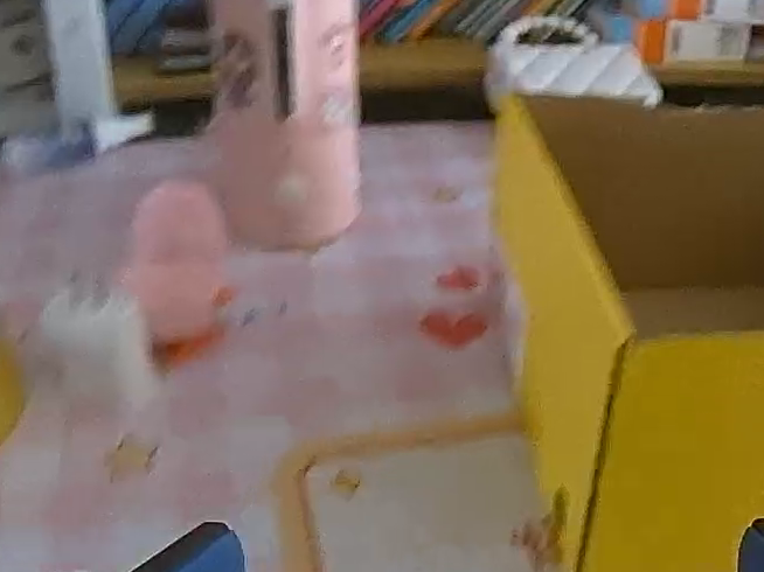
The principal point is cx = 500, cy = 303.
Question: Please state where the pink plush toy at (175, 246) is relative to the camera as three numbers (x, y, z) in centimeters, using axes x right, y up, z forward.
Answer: (-15.2, 3.6, 39.6)

